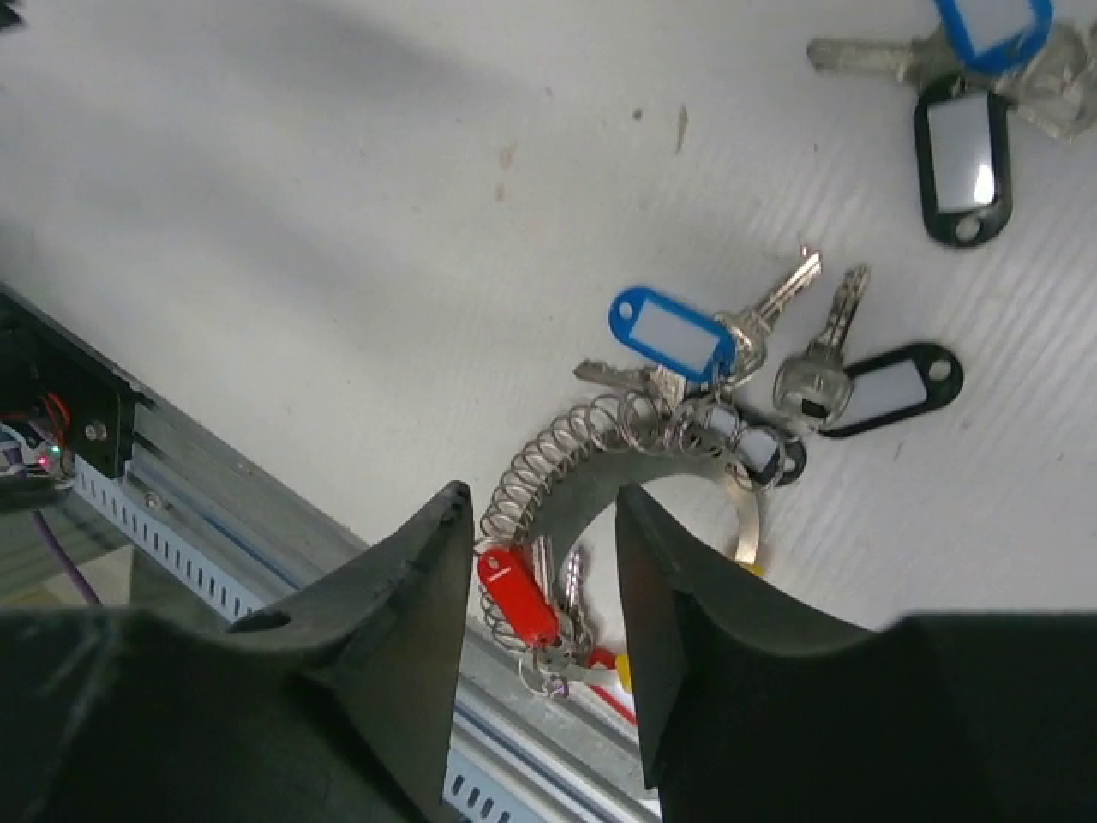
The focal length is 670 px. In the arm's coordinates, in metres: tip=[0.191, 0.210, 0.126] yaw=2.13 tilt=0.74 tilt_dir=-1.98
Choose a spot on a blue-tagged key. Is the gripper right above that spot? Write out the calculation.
Blue-tagged key: pixel (653, 324)
Where the gripper would land: (687, 387)
Error right in the picture ≈ -0.013 m
Error up in the picture ≈ 0.022 m
Picture right, in the arm's axes = (cos(yaw), sin(yaw)) = (cos(2.13), sin(2.13)) = (-0.531, 0.848)
Picture up, in the arm's axes = (-sin(yaw), cos(yaw)) = (-0.848, -0.531)
Move = error right · picture right + error up · picture up = -0.013 · (-0.531, 0.848) + 0.022 · (-0.848, -0.531) = (-0.012, -0.023) m
Target = tip + move = (0.191, 0.210) + (-0.012, -0.023) = (0.179, 0.187) m
Distance to move = √((-0.012)² + (-0.023)²) = 0.026 m
Lined up (within 0.02 m)? 0.026 ≥ 0.02, so no
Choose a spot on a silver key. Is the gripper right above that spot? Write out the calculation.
Silver key: pixel (813, 390)
Where the gripper would land: (687, 387)
Error right in the picture ≈ 0.044 m
Error up in the picture ≈ 0.004 m
Picture right, in the arm's axes = (cos(yaw), sin(yaw)) = (cos(2.13), sin(2.13)) = (-0.531, 0.848)
Picture up, in the arm's axes = (-sin(yaw), cos(yaw)) = (-0.848, -0.531)
Move = error right · picture right + error up · picture up = 0.044 · (-0.531, 0.848) + 0.004 · (-0.848, -0.531) = (-0.027, 0.035) m
Target = tip + move = (0.191, 0.210) + (-0.027, 0.035) = (0.164, 0.245) m
Distance to move = √((-0.027)² + 0.035²) = 0.044 m
Lined up (within 0.02 m)? 0.044 ≥ 0.02, so no
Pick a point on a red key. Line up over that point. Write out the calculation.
Red key: pixel (508, 582)
Where the gripper would land: (687, 387)
Error right in the picture ≈ -0.071 m
Error up in the picture ≈ -0.095 m
Picture right, in the arm's axes = (cos(yaw), sin(yaw)) = (cos(2.13), sin(2.13)) = (-0.531, 0.848)
Picture up, in the arm's axes = (-sin(yaw), cos(yaw)) = (-0.848, -0.531)
Move = error right · picture right + error up · picture up = -0.071 · (-0.531, 0.848) + (-0.095) · (-0.848, -0.531) = (0.118, -0.010) m
Target = tip + move = (0.191, 0.210) + (0.118, -0.010) = (0.309, 0.200) m
Distance to move = √(0.118² + (-0.010)²) = 0.118 m
Lined up already (within 0.02 m)? 0.118 ≥ 0.02, so no
